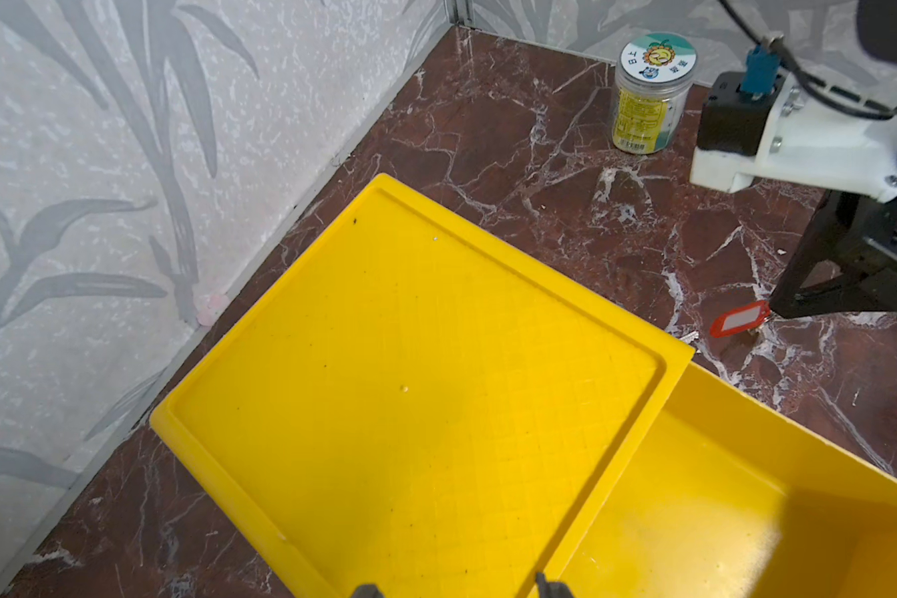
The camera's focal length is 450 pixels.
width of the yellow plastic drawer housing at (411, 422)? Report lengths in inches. 7.9 inches
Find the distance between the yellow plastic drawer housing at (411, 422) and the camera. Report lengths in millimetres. 213 millimetres
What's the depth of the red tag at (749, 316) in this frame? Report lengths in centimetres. 41.9 centimetres
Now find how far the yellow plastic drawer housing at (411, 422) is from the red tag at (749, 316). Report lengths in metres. 0.364 metres
